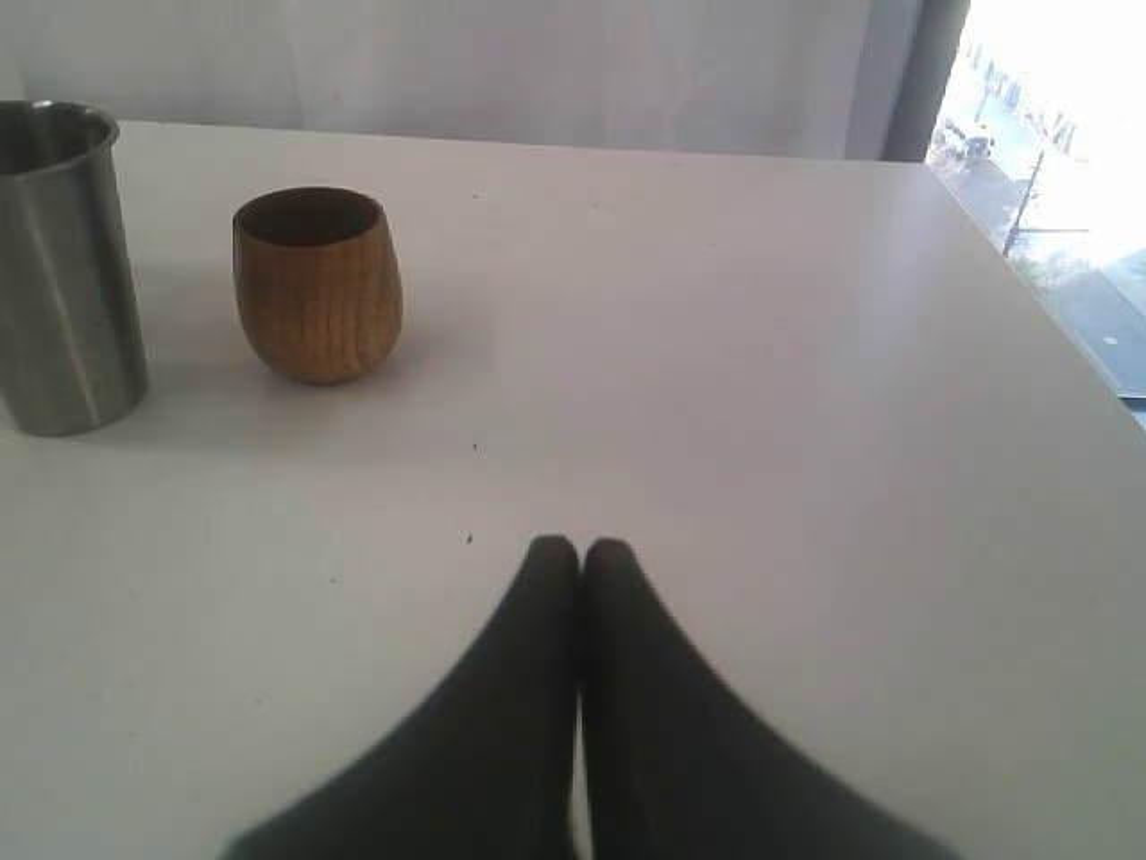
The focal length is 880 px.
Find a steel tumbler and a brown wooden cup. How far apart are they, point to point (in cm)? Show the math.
Steel tumbler: pixel (65, 271), depth ≈ 36.4 cm
Brown wooden cup: pixel (319, 285), depth ≈ 41.8 cm
Offset across the image ≈ 8.7 cm
Depth offset = 41.8 - 36.4 = 5.4 cm
Total distance = sqrt(offset across the image^2 + depth offset^2) = sqrt(8.7^2 + 5.4^2) = 10.2 cm
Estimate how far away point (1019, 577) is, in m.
0.370
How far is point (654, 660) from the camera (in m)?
0.085
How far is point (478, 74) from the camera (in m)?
0.752
